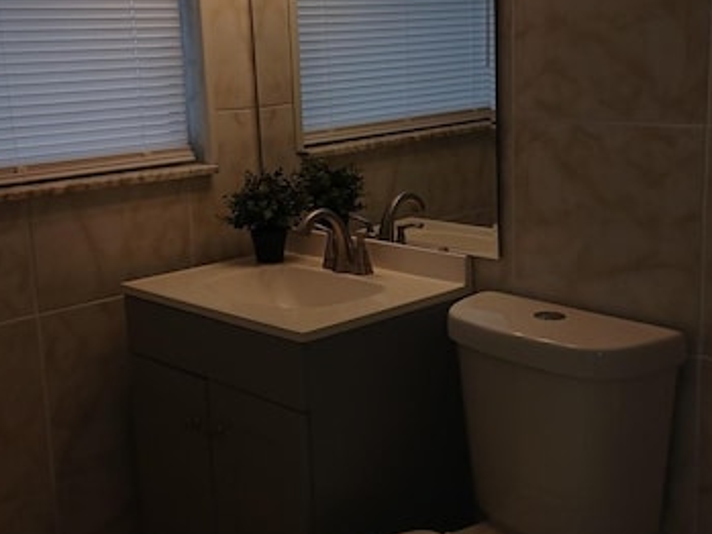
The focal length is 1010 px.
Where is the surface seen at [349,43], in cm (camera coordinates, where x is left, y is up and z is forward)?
(2, 55, 246)

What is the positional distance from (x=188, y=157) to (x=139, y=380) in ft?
1.87

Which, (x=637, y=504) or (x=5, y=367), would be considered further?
(x=5, y=367)

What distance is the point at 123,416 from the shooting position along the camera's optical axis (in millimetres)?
2511

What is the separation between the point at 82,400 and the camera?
2.43m

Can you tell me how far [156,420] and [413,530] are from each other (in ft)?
2.23

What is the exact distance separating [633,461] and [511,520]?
0.28 m

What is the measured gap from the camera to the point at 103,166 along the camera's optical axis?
2371mm

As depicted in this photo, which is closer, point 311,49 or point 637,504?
point 637,504

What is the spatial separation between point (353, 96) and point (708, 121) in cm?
98

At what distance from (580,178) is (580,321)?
28 cm

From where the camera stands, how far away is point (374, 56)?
7.90 ft

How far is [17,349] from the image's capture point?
7.52 ft

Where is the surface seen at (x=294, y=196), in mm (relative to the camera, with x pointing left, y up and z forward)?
(150, 173, 2468)

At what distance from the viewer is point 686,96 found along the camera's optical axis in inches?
69.4

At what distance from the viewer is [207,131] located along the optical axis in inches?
98.8

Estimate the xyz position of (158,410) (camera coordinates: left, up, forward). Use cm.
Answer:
(46, -33, 234)

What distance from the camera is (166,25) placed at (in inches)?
96.6

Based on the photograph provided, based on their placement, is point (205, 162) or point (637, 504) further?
point (205, 162)

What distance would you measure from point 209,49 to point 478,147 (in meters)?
0.78

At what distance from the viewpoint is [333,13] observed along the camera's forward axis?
8.12 feet
